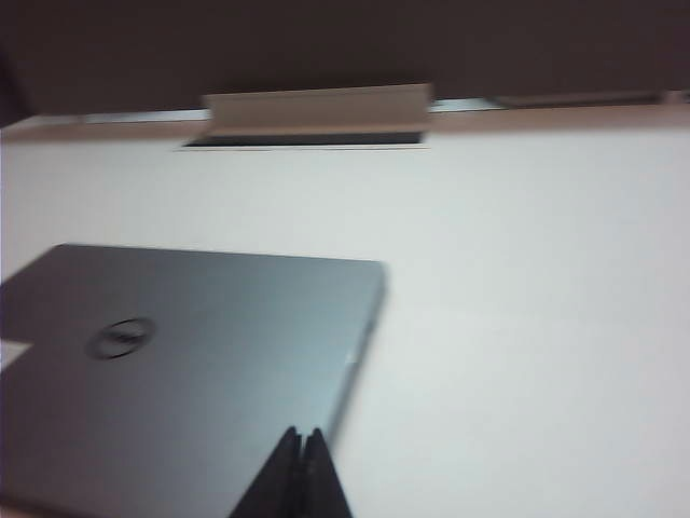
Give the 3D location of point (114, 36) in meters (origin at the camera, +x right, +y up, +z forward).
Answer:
(-0.391, 0.365, 0.814)

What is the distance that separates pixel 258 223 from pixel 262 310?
184 mm

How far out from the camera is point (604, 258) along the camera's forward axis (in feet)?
1.28

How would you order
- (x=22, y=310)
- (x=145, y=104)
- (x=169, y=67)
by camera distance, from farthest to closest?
(x=145, y=104) > (x=169, y=67) > (x=22, y=310)

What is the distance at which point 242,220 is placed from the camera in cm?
51.8

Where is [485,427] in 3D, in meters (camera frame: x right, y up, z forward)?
(0.073, -0.092, 0.267)

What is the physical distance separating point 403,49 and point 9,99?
0.78 meters

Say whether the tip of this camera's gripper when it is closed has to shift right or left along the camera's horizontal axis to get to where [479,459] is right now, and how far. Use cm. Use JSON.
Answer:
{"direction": "right", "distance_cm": 7.4}

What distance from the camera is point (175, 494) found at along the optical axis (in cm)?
22.8

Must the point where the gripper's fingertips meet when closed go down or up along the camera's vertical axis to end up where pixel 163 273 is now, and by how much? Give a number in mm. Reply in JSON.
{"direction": "up", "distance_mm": 24}

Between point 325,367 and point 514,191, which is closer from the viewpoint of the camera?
point 325,367

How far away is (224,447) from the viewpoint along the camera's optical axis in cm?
24.7

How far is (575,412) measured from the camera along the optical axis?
0.27 meters

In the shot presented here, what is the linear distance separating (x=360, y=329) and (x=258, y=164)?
1.343 ft

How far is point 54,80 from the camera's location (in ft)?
2.95

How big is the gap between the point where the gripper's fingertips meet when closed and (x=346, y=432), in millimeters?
188

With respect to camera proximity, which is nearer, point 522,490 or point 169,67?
point 522,490

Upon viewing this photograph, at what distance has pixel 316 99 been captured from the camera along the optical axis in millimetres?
763

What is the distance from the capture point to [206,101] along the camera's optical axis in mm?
816

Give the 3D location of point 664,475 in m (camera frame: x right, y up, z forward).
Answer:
(0.149, -0.103, 0.233)

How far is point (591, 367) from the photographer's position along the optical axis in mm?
295

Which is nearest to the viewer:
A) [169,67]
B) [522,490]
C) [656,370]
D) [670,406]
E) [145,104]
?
[522,490]

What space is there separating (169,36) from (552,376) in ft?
2.54

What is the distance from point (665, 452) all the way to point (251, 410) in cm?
21.1

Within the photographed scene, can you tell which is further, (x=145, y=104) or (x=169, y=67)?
(x=145, y=104)

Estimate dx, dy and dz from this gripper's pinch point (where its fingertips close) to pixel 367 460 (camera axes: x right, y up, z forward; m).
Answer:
(0.017, -0.069, 0.162)

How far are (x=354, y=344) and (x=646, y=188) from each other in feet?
1.19
